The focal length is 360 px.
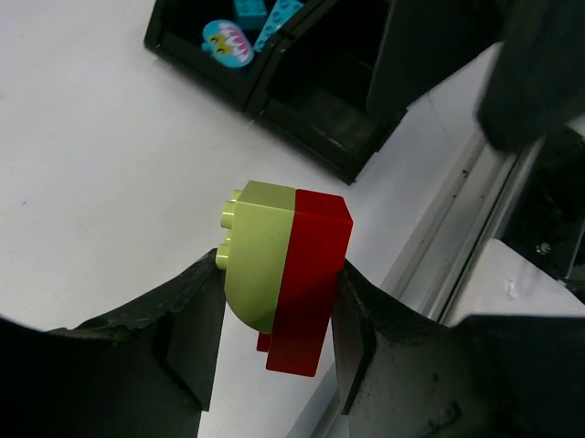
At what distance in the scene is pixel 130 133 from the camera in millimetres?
331

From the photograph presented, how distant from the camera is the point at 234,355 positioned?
0.908 feet

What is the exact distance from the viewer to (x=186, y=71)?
37.0cm

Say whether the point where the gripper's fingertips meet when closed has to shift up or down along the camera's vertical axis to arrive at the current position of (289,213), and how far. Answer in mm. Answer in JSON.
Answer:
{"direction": "up", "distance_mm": 20}

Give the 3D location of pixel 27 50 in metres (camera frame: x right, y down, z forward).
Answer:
(-0.256, -0.166, 0.344)

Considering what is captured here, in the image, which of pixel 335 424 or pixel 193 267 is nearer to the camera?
pixel 193 267

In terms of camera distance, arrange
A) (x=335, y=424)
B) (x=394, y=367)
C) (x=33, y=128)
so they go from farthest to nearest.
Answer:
(x=33, y=128)
(x=335, y=424)
(x=394, y=367)

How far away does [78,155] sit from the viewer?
1.026ft

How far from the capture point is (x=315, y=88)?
1.294 feet

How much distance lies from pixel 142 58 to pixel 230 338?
294mm

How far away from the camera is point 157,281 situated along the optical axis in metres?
0.29

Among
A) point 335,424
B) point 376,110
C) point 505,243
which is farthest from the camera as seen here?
point 505,243

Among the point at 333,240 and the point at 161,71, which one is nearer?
the point at 333,240

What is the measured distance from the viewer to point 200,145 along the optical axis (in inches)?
13.43

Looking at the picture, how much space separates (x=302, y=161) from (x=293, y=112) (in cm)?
5.3

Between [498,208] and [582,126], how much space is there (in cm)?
19.0

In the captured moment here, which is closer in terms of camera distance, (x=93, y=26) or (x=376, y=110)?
(x=376, y=110)

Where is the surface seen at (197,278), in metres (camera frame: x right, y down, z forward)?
(-0.029, 0.017, 0.111)

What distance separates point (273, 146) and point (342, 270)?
0.836 ft

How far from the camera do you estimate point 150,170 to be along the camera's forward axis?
0.32m

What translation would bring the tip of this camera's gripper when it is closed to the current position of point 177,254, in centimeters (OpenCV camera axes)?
(-8.9, 1.0, 14.8)

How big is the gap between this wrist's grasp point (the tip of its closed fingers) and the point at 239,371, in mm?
161

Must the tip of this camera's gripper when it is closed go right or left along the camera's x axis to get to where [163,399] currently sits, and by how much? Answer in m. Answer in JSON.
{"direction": "left", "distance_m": 0.022}

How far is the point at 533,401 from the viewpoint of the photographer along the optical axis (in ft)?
0.10

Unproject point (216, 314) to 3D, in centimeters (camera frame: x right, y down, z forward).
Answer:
(-2.7, 3.2, 12.6)

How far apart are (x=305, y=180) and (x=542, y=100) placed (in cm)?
27.8

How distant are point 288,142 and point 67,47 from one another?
0.788 feet
